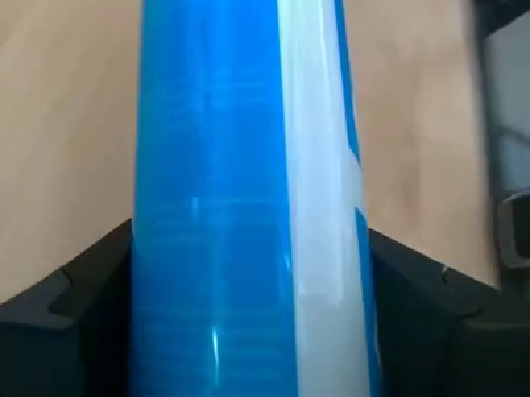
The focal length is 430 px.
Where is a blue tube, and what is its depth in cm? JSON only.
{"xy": [247, 252], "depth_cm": 6.7}
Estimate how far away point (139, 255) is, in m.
0.078
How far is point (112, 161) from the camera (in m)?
0.186
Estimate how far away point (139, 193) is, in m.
0.082
